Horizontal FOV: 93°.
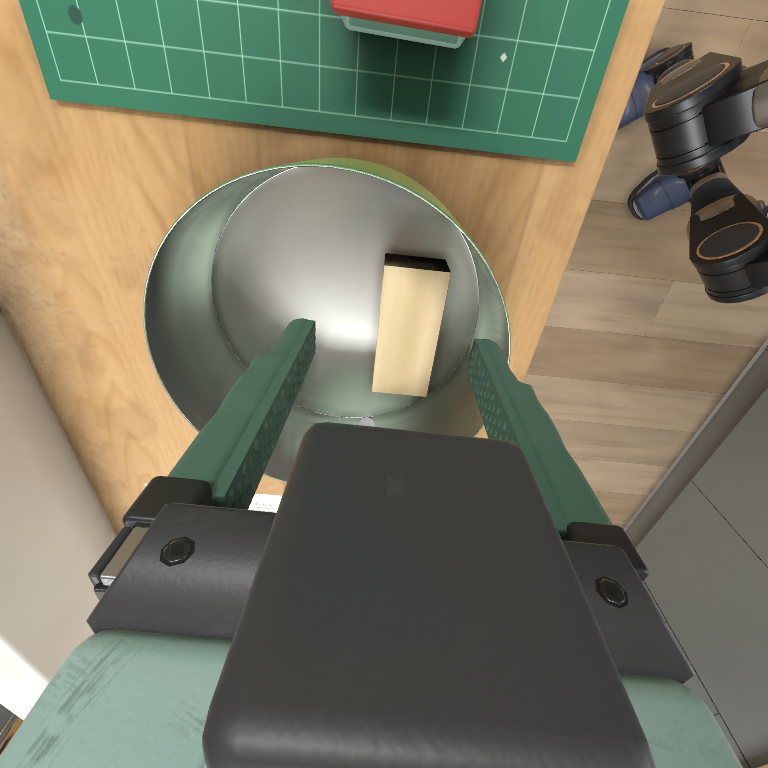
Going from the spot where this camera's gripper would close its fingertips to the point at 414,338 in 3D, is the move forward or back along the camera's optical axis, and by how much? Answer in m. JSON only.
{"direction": "forward", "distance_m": 0.077}

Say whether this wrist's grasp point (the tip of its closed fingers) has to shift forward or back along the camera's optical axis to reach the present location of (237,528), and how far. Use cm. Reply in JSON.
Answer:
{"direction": "back", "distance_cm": 10.8}

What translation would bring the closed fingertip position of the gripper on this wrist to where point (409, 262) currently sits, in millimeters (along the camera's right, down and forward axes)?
(12, -59, 61)

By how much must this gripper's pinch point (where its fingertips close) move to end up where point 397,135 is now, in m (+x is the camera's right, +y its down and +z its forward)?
(0.003, -0.124, 0.040)

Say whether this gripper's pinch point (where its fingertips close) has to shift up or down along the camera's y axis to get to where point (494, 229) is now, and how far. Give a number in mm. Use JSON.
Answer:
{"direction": "up", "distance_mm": 83}

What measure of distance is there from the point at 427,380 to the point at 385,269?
0.09 m

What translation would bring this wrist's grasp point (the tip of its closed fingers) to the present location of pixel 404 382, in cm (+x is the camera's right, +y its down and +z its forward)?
(1.1, 1.7, 9.6)

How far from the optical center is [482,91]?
0.643ft

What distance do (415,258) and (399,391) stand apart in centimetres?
9.3

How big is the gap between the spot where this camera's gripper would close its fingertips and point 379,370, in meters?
0.09

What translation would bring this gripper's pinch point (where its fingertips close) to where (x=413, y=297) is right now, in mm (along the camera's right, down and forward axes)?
(14, -37, 61)

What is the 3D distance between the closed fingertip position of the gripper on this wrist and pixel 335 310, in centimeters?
11.2

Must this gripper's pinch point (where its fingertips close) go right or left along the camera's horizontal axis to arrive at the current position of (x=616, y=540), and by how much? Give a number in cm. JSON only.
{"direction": "right", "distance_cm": 4.4}

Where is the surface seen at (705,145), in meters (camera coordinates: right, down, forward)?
(0.475, -0.352, 0.537)

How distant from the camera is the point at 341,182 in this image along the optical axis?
221mm

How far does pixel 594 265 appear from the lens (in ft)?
3.62

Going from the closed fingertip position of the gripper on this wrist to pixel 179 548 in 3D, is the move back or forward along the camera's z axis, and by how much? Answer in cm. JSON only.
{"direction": "back", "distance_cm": 11.2}

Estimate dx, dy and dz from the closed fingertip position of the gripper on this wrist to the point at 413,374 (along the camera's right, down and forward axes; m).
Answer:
(0.017, 0.011, 0.092)

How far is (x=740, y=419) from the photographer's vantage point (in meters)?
1.28

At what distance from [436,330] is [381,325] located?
37 millimetres
